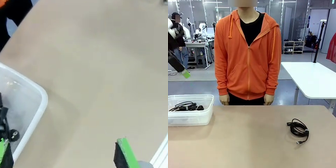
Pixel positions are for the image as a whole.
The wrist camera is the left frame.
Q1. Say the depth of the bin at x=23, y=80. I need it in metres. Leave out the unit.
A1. 0.45

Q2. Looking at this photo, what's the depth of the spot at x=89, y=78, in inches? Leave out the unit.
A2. 22

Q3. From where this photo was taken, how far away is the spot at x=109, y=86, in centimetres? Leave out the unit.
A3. 55

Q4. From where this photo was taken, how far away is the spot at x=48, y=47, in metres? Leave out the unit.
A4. 0.58

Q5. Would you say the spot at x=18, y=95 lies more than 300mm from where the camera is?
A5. yes

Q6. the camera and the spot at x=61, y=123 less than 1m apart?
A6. yes

